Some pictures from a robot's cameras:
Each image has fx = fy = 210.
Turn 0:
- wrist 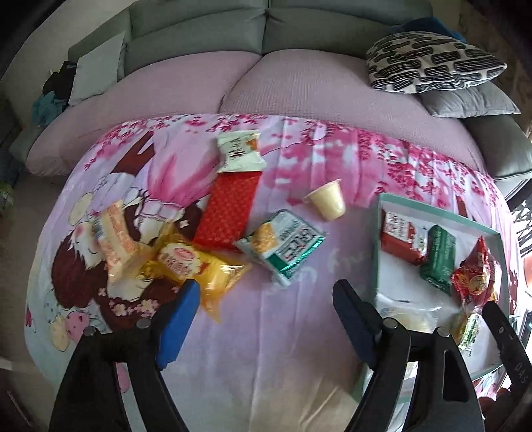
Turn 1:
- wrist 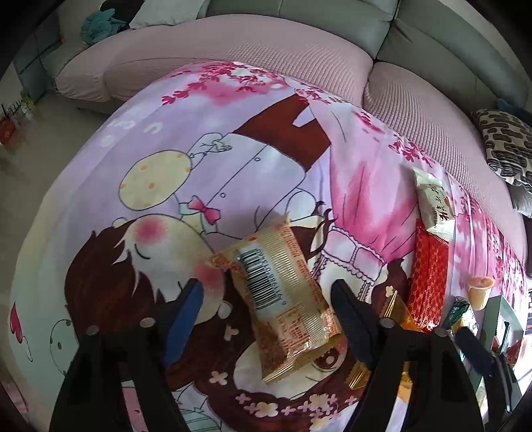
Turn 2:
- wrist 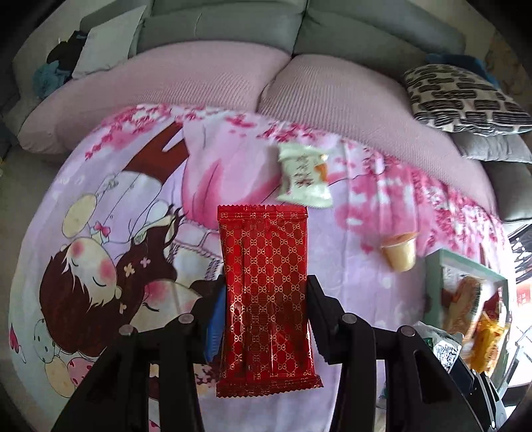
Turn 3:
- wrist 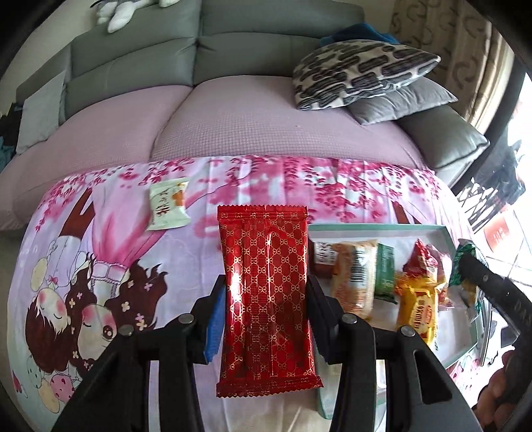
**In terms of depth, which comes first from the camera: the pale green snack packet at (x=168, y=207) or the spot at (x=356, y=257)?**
the spot at (x=356, y=257)

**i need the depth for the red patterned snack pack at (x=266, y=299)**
about 10.9cm

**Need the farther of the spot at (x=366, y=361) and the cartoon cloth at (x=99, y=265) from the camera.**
the cartoon cloth at (x=99, y=265)

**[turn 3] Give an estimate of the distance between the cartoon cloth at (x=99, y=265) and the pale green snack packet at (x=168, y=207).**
about 13.9cm

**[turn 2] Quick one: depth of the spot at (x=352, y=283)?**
about 18.7cm

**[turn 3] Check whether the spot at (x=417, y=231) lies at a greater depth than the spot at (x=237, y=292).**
yes

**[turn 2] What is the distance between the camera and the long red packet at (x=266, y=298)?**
about 10.9cm

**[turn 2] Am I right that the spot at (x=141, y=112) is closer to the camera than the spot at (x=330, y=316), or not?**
no

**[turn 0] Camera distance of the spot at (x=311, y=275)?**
about 20.2cm

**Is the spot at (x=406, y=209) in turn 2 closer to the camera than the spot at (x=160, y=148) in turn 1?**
no

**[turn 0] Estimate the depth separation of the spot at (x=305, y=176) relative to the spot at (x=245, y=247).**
about 6.5cm

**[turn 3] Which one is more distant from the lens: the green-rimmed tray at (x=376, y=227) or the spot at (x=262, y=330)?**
the green-rimmed tray at (x=376, y=227)

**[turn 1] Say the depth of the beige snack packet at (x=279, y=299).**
about 10.3cm

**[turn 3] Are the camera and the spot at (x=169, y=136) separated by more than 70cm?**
no

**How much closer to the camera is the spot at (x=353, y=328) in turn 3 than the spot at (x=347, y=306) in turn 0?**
2.1cm

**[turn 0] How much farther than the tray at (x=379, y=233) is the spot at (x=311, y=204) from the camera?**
about 4.9cm

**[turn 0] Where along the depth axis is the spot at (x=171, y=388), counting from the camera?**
about 15.0cm

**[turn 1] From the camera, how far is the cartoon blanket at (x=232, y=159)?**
about 16.2cm

